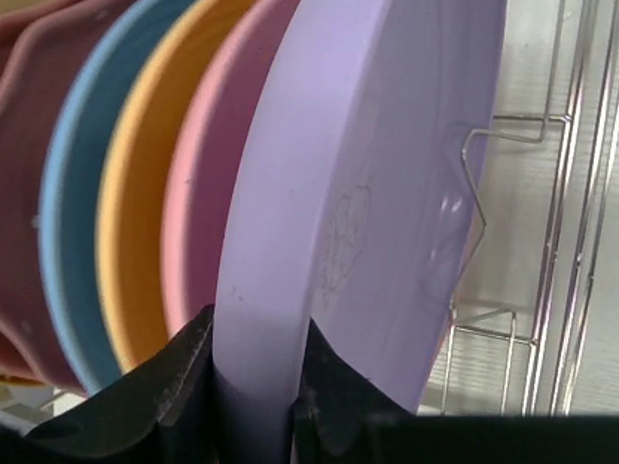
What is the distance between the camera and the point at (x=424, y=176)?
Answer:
22.2 cm from the camera.
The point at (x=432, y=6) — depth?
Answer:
18.3 cm, roughly.
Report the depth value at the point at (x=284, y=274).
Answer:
9.1 cm or so.
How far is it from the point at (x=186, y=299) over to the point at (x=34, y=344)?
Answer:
Straight line: 10.8 cm.
